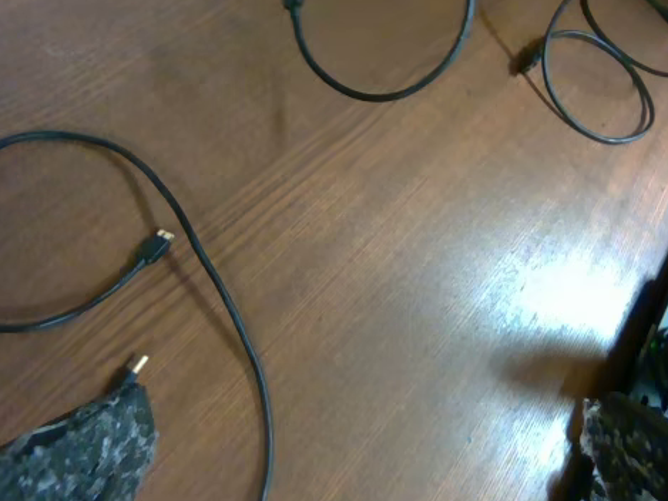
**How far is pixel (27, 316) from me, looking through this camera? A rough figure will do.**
around 327 mm

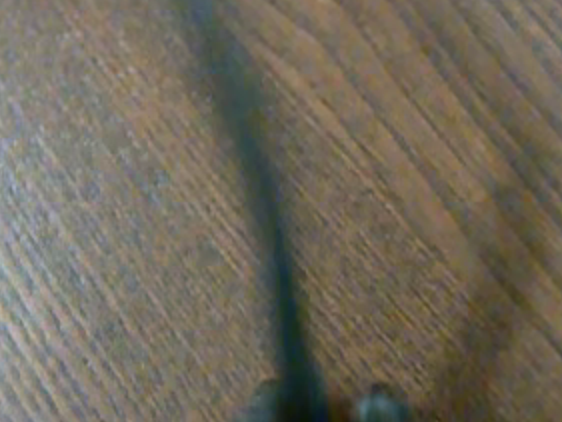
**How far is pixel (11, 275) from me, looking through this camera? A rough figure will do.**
around 113 mm

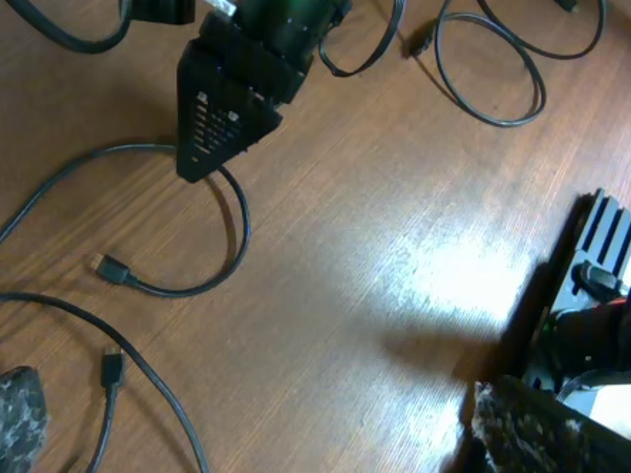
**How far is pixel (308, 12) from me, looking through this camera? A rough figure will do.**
around 264 mm

